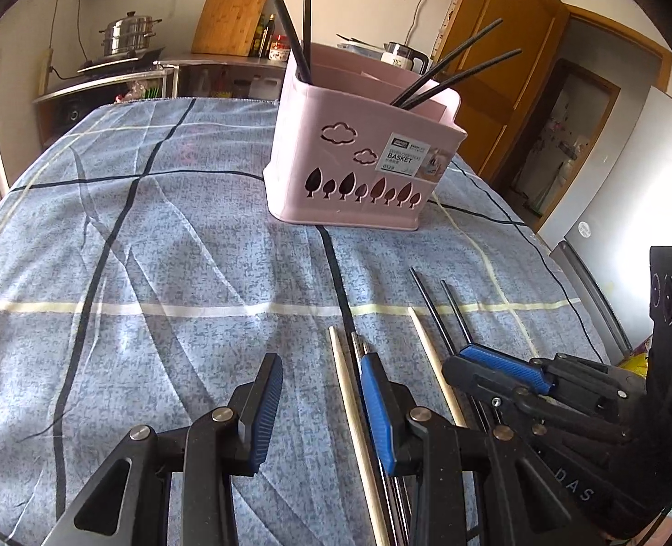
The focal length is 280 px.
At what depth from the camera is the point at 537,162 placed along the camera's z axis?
2649mm

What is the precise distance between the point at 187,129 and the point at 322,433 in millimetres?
368

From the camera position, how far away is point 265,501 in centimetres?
8.8

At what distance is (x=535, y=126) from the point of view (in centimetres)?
224.8

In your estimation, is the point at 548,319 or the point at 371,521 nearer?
the point at 371,521

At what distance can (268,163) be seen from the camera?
0.892 feet

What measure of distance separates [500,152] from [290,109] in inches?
74.07

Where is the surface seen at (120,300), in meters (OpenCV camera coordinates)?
(-0.124, 0.014, 0.128)

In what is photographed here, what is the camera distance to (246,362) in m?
0.132

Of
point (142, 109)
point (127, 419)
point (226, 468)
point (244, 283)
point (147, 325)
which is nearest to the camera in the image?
point (226, 468)

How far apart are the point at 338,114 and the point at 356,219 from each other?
0.097 meters

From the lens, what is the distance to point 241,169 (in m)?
0.253

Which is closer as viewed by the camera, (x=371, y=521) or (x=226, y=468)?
(x=226, y=468)

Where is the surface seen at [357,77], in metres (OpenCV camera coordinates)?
(0.019, -0.156, 0.185)

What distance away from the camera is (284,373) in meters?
0.135

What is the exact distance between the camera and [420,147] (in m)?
0.201

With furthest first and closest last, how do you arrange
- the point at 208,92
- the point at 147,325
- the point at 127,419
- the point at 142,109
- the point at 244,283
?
the point at 208,92 → the point at 142,109 → the point at 244,283 → the point at 147,325 → the point at 127,419

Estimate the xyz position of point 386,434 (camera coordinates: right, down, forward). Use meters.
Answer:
(0.015, 0.045, 0.069)

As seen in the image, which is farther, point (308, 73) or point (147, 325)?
point (308, 73)

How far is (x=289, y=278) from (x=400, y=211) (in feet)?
0.431

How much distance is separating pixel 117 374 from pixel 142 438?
0.218 ft

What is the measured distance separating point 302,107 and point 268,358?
0.501 ft

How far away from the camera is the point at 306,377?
0.137m
